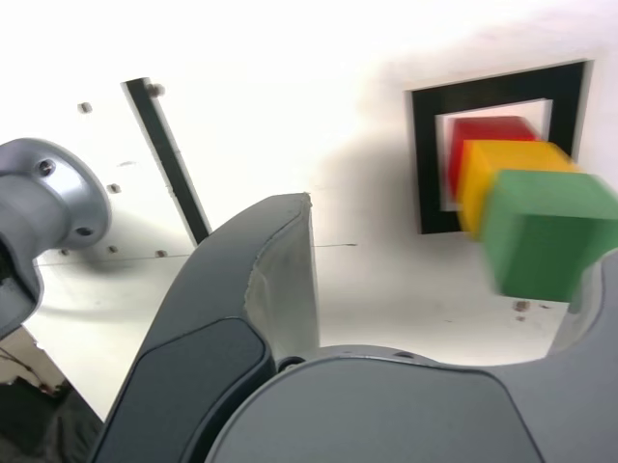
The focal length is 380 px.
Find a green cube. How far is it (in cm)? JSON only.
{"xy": [550, 222], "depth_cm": 12.9}
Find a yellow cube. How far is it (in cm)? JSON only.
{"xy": [488, 156], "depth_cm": 17.6}
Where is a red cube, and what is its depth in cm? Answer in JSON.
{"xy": [505, 127], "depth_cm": 21.2}
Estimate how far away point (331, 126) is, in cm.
25.3
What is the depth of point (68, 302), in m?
0.42
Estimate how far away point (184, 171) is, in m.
0.29
